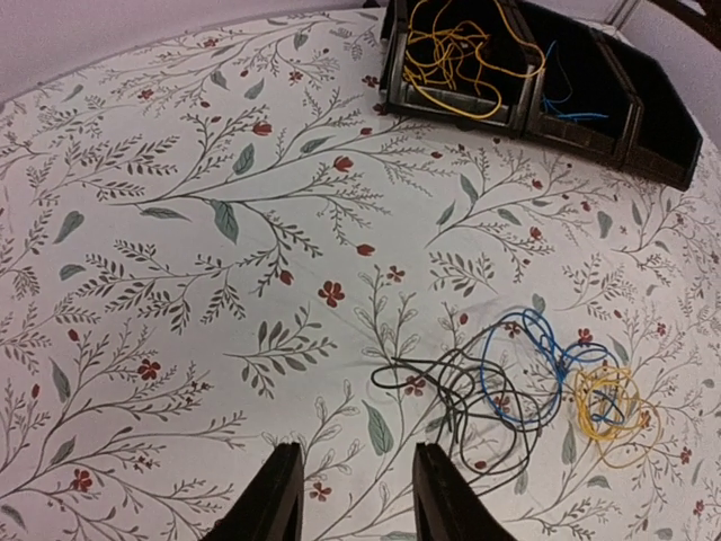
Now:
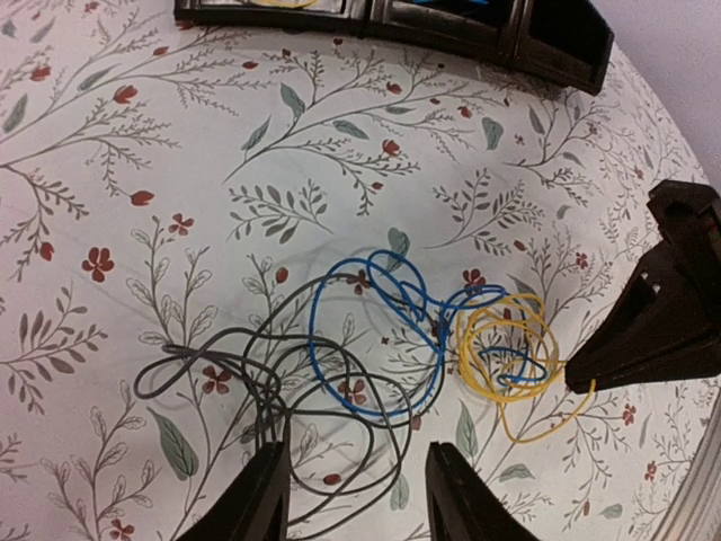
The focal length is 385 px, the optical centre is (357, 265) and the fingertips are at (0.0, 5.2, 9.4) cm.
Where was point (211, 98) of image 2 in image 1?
[411, 179]
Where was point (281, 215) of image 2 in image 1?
[464, 277]
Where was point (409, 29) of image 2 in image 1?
[551, 139]
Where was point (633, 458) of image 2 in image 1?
[686, 492]
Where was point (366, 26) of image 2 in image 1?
[522, 135]
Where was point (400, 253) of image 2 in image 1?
[539, 312]
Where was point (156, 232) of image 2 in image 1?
[377, 277]
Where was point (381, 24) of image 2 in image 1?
[532, 133]
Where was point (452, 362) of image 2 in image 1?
[566, 392]
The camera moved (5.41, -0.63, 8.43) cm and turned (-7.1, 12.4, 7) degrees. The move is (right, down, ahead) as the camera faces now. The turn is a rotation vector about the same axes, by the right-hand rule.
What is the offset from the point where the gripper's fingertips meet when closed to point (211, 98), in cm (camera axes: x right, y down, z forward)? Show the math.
Same point in image 1: (411, 179)
Lens distortion: too large to triangulate
Depth by eye ≈ 19.9 cm
Right of the camera ≈ -8.5 cm
Down from the camera ≈ -9.7 cm
From the fingertips = (right, down, depth) - fingertips = (-8.5, -9.7, 19.9) - (0.0, 5.2, 9.4) = (-8.5, -14.9, 10.5) cm
Between the fingers? no
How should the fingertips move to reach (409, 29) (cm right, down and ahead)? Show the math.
Same point in image 1: (551, 139)
Lens distortion: too large to triangulate
Depth by eye ≈ 22.4 cm
Right of the camera ≈ 3.5 cm
Down from the camera ≈ -15.8 cm
From the fingertips = (right, down, depth) - fingertips = (3.5, -15.8, 22.4) - (0.0, 5.2, 9.4) = (3.5, -21.0, 13.0) cm
Between the fingers? no
